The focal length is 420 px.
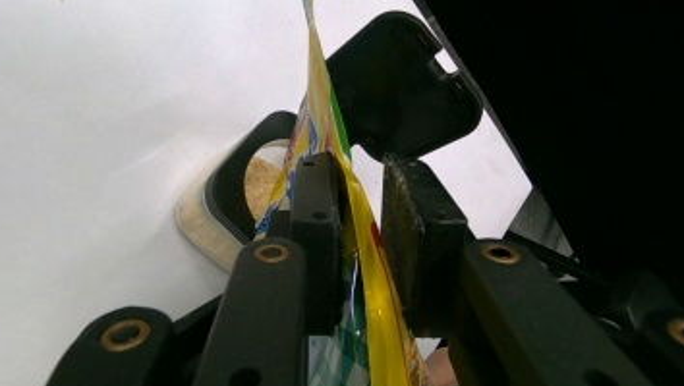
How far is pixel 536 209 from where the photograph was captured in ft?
5.395

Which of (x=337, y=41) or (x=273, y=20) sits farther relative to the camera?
(x=337, y=41)

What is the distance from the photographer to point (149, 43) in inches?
10.83

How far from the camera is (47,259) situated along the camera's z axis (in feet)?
0.719

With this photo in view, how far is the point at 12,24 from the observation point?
0.753ft

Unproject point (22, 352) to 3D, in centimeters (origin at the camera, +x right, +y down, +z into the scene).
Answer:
(-16.4, 8.2, 20.6)

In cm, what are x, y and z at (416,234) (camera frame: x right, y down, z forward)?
(1.4, 0.8, 8.1)

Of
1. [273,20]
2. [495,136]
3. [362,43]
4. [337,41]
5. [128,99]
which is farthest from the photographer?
[495,136]

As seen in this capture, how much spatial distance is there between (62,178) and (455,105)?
219 millimetres

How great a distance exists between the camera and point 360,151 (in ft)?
1.197

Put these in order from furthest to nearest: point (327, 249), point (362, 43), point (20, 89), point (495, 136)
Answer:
point (495, 136)
point (20, 89)
point (362, 43)
point (327, 249)

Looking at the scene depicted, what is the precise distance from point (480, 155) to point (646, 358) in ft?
1.359

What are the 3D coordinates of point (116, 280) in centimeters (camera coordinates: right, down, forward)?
(-13.1, 5.1, 23.7)

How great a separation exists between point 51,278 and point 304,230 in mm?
208

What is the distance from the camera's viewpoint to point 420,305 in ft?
0.275

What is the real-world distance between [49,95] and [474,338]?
0.870ft

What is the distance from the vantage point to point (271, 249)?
7.5 centimetres

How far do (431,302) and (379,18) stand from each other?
0.150 metres

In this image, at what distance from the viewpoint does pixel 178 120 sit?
277 millimetres

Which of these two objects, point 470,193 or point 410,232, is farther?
point 470,193

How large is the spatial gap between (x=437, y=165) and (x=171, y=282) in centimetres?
27.1

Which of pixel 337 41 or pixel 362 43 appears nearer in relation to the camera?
pixel 362 43

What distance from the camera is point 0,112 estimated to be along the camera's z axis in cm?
21.9
